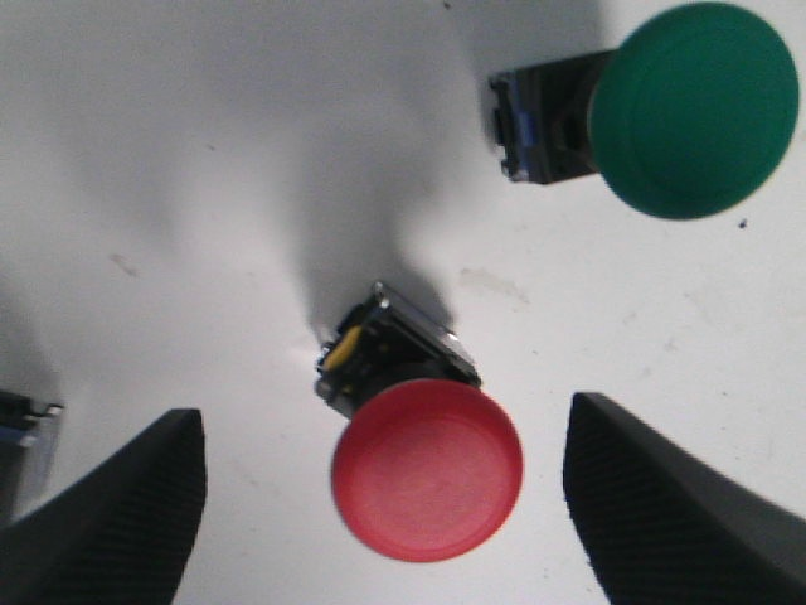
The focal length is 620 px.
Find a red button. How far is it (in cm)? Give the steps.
Position in the image: (430, 459)
Edges: (333, 470), (522, 470)
Apparent size = 522 - 333 = 189 px
Physical size: about 4.0 cm
Distance from the camera = focal length * physical size / apparent size = 620 * 4.0 / 189 = 13.1 cm
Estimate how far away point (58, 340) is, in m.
0.191
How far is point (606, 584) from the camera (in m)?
0.098
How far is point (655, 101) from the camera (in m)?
0.120
